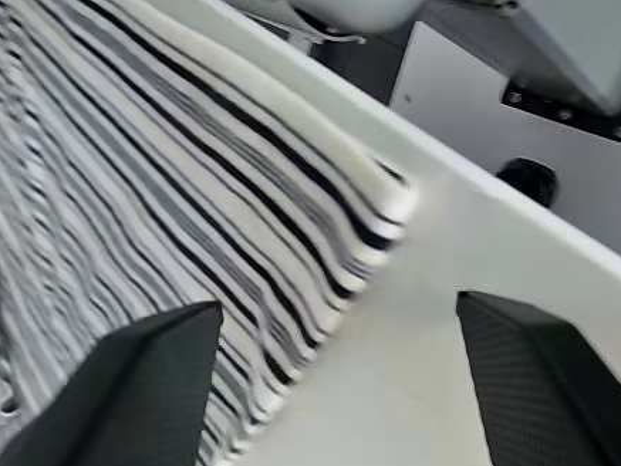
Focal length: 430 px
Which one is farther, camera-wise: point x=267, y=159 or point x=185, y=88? Point x=185, y=88
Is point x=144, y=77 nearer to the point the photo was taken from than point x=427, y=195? No
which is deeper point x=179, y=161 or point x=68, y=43 Point x=68, y=43
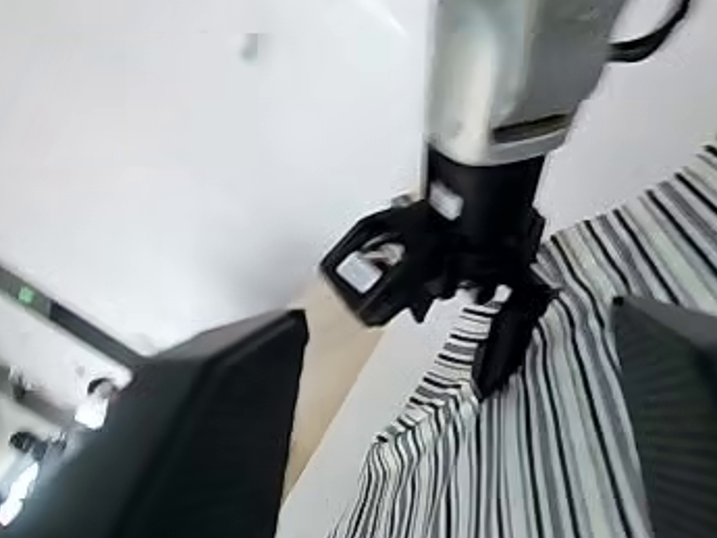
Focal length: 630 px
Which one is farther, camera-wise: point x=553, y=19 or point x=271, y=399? Point x=553, y=19
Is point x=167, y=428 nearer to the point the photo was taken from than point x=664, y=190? Yes
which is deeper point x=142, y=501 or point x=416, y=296 Point x=416, y=296
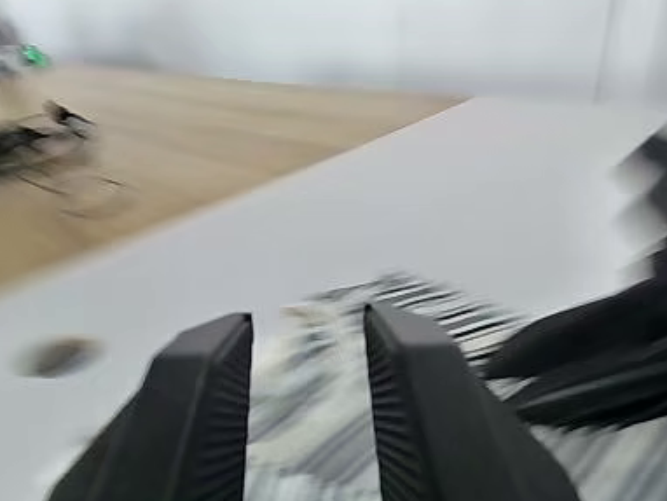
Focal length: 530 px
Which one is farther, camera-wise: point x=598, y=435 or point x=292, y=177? Point x=292, y=177
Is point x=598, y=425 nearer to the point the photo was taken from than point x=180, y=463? No
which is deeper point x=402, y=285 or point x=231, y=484 Point x=402, y=285
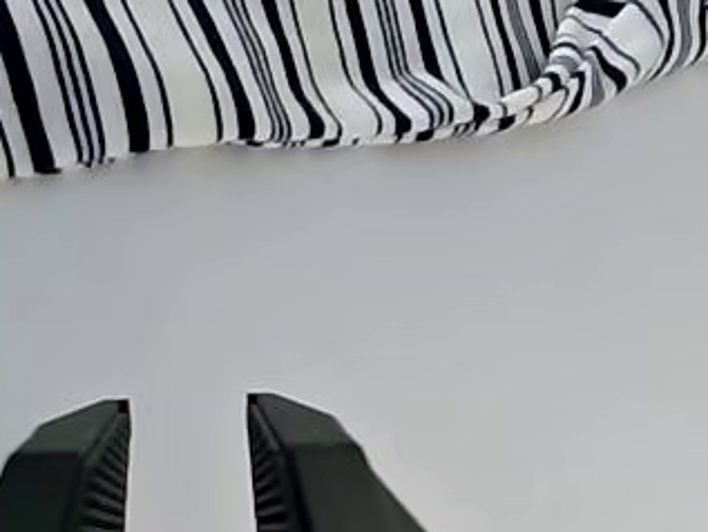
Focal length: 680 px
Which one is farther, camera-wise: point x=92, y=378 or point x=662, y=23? Point x=662, y=23
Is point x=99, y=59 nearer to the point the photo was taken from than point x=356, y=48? Yes
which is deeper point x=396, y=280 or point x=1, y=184 Point x=396, y=280
